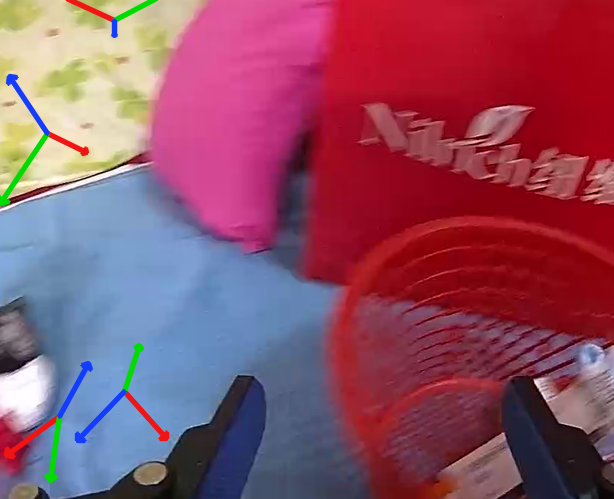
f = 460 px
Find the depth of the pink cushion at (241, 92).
461 mm.
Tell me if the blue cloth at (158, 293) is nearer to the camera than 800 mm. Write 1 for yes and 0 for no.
1
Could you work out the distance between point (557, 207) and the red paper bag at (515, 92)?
93 mm.
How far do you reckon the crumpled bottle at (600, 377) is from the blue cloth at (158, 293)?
380 mm.
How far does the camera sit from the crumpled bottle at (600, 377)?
211 mm.
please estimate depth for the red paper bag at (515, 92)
259 mm.
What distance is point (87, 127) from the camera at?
786 mm.
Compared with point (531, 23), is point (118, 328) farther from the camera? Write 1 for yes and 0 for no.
1
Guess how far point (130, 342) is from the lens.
370 mm.
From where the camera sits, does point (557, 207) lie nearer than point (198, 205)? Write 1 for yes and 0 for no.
1
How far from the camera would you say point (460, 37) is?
256 mm.
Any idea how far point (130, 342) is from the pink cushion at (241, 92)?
272 mm.
